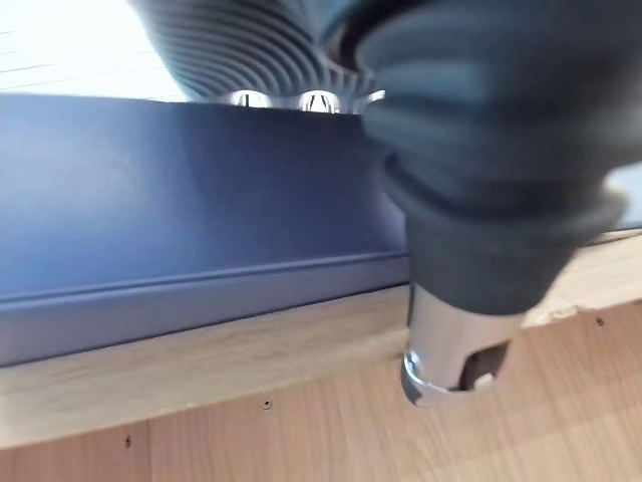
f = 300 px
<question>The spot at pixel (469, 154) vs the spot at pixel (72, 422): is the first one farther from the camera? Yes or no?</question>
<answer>no</answer>
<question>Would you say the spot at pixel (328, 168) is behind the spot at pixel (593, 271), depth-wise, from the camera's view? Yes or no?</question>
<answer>no</answer>
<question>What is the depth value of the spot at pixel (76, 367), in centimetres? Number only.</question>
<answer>7.1</answer>
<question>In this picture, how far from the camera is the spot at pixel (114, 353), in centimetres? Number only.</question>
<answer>7.0</answer>
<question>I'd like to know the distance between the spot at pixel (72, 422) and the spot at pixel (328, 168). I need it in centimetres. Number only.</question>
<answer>10.8</answer>
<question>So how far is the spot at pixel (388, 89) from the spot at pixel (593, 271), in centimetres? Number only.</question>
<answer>9.9</answer>
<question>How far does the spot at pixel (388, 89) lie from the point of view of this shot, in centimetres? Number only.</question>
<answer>6.4</answer>
